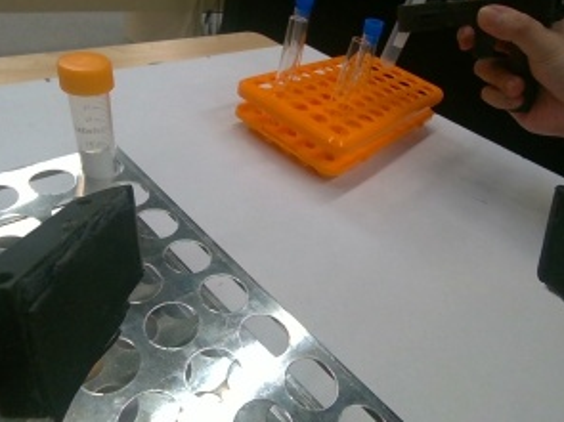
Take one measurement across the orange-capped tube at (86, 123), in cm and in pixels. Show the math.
Actual size ≈ 5.5 cm
Opposite edges: (85, 52), (88, 176)
Apparent size = √((88 − 85)² + (176 − 52)²) = 124 px
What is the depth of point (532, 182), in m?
0.471
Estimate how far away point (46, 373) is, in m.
0.061
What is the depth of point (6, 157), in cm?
29.6
